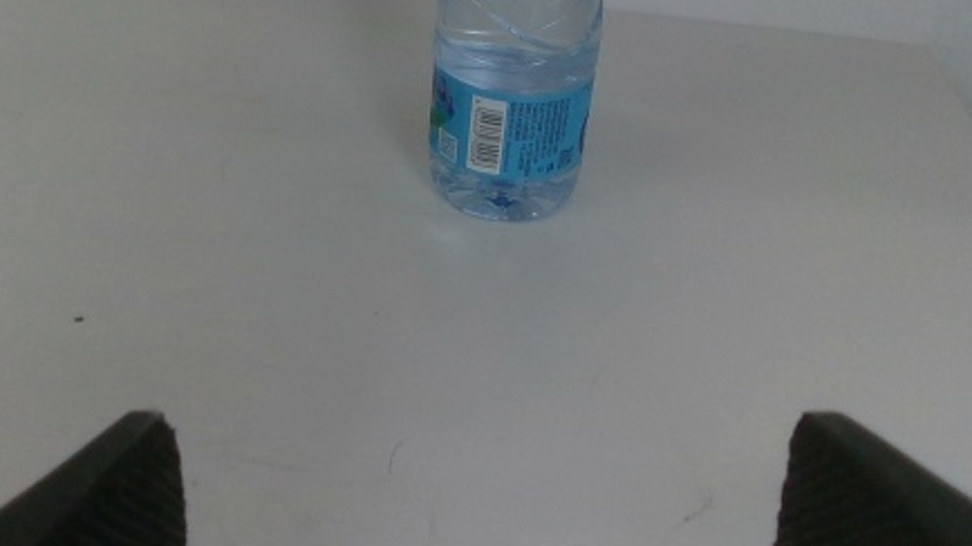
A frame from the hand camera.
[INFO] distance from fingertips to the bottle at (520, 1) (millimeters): 279
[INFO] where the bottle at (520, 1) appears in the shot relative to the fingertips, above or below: above
